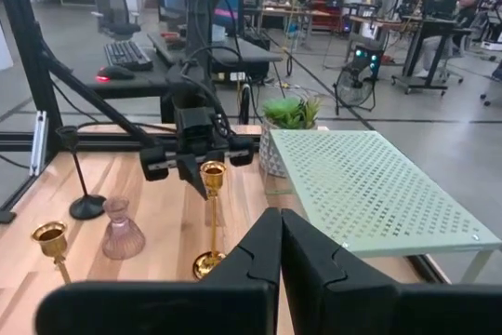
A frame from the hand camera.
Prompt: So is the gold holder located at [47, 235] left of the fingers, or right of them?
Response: left

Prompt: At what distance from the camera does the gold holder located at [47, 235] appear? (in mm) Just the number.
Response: 320

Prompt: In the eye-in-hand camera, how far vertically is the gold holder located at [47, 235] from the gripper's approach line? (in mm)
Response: down: 124

